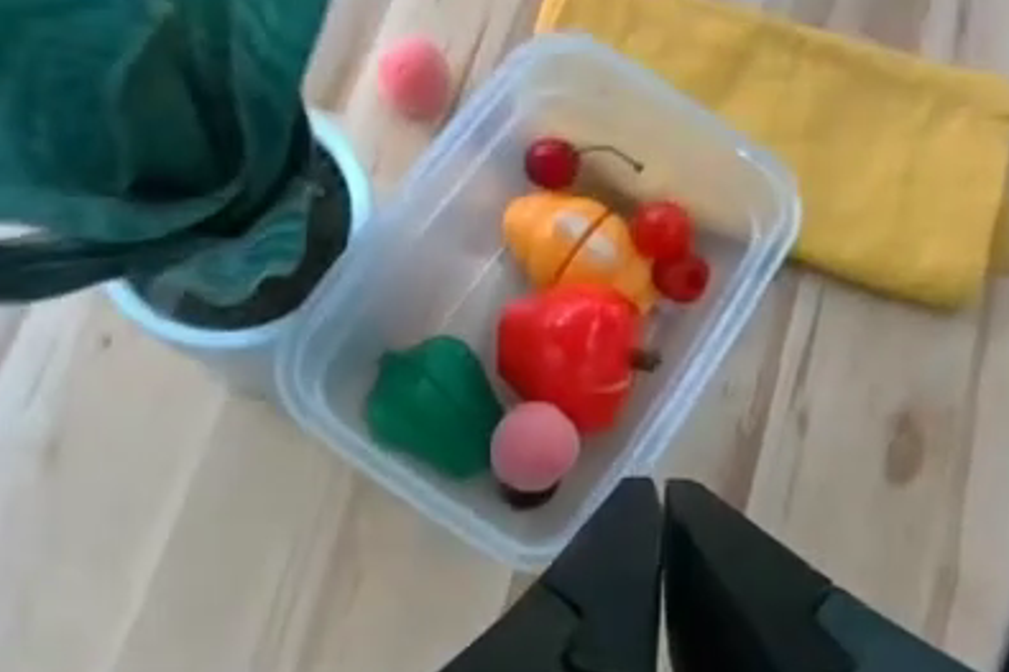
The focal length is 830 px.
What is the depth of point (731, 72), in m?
0.396
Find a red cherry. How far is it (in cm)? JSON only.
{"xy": [662, 231], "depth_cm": 34.1}
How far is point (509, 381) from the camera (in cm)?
32.7
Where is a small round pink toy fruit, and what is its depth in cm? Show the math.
Pixel: (532, 443)
Endpoints: (504, 490), (558, 413)
Span in the image = √((558 - 504)² + (490 - 413)²) = 94 px
Actual span ≈ 3.7 cm
Distance = focal length · actual span / span in the image = 830 · 3.7 / 94 = 32.7 cm
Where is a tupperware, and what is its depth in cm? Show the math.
Pixel: (369, 302)
Endpoints: (396, 191), (692, 402)
Span in the image = √((692 - 396)² + (402 - 191)²) = 364 px
Actual span ≈ 12.5 cm
Distance = focal length · actual span / span in the image = 830 · 12.5 / 364 = 28.5 cm
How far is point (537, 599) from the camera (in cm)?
7.2
